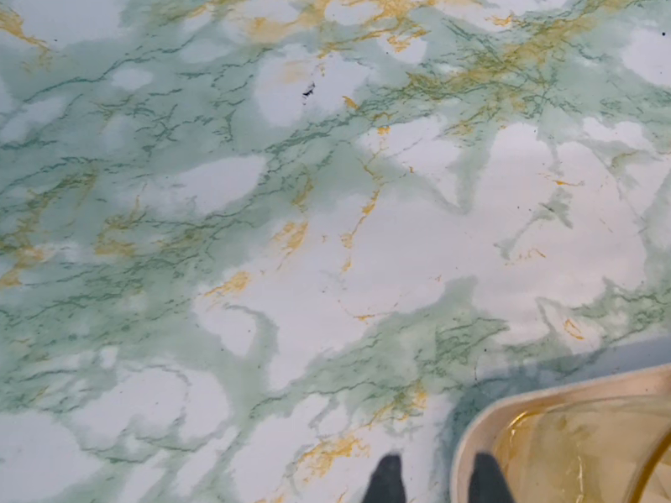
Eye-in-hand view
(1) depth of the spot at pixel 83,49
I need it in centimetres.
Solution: 29.6
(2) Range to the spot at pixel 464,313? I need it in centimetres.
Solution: 28.3
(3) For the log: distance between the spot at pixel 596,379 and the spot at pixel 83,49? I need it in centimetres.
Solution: 30.2
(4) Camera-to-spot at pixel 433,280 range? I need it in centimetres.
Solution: 28.5
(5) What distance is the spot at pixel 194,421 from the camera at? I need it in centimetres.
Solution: 27.2
